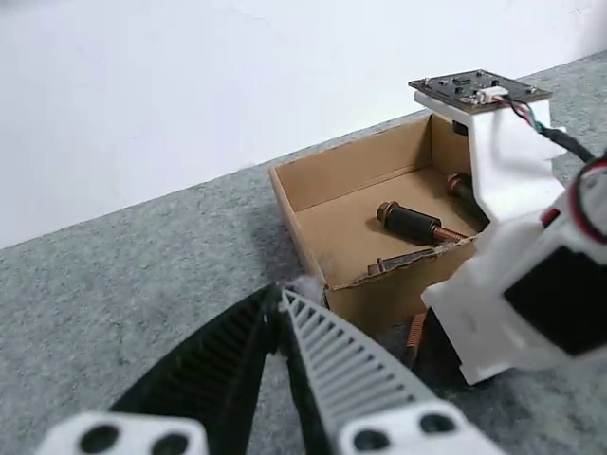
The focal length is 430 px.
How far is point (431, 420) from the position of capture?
0.257ft

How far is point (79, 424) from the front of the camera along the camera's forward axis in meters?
0.073

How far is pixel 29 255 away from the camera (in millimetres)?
432

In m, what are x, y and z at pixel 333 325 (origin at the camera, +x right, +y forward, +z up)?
(0.008, 0.116, -0.026)

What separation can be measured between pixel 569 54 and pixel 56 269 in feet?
1.942

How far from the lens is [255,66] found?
419 mm

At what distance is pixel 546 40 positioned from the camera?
0.475 meters

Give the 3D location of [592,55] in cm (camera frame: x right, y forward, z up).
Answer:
(33.6, 49.7, 20.1)

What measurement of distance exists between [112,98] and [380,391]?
1.320 feet

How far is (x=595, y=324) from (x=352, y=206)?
24.9 cm

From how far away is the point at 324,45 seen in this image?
1.391 ft

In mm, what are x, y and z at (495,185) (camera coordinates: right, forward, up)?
(76, 169, 17)

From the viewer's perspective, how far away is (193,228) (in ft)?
1.303

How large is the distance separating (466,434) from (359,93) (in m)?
0.428

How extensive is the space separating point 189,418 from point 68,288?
1.115 feet

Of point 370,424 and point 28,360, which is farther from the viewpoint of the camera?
point 28,360

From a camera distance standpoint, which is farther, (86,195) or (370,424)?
(86,195)

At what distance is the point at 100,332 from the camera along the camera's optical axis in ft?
1.029

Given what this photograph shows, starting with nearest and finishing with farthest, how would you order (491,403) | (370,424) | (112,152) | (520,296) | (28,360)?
(370,424), (520,296), (491,403), (28,360), (112,152)

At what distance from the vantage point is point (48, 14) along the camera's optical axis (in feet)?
1.161

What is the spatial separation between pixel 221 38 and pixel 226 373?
37.2 centimetres

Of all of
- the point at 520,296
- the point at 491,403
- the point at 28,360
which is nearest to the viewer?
the point at 520,296

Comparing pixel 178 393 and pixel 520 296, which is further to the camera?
pixel 520 296
